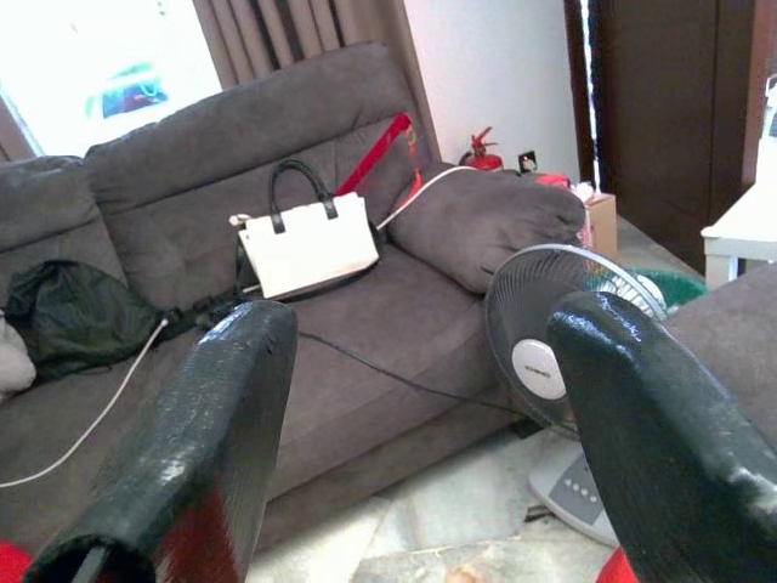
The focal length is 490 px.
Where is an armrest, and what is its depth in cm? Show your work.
Position in the image: (476, 218)
Endpoints: (422, 259), (547, 185)
Size in the image = sqrt((547 - 422)^2 + (259 - 185)^2) = 145 px
Actual size ≈ 30.3 cm
Depth = focal length * actual size / size in the image = 490 * 30.3 / 145 = 102.4 cm
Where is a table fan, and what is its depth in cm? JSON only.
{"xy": [540, 273], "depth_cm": 76.9}
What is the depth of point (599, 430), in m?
0.085
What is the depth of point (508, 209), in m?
0.951
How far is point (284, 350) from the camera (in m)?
0.093
